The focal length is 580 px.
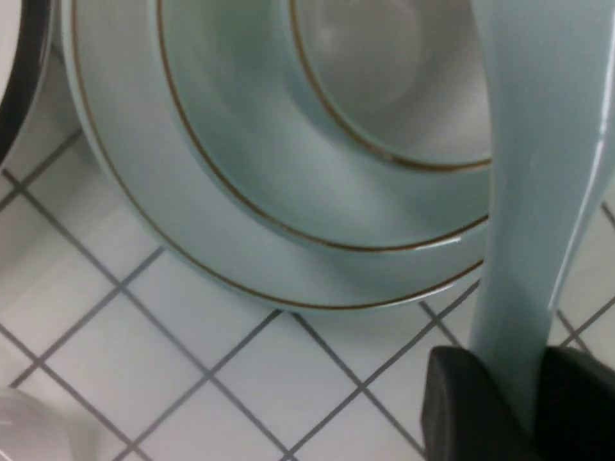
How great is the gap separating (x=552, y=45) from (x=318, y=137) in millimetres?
109

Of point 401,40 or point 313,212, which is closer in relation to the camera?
point 313,212

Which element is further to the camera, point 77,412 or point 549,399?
point 77,412

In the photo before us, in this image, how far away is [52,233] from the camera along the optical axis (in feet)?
0.66

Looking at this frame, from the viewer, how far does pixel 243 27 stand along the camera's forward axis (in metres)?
0.18

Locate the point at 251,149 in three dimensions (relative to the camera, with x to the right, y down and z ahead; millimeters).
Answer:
(-17, -24, 174)

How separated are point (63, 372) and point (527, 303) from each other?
168 mm

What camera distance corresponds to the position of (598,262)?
24.2cm

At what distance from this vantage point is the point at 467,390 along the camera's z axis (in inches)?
3.75

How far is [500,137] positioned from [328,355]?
144 mm

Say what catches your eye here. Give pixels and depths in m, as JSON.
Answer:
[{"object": "spoon", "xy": [551, 161], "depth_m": 0.098}]

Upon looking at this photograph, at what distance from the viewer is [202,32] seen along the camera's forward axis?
16.7 cm

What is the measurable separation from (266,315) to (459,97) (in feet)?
0.34

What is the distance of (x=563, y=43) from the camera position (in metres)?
0.09

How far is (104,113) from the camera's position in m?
0.18

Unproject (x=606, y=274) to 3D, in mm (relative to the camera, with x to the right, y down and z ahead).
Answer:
(124, 18, 244)

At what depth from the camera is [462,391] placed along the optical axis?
0.10 metres
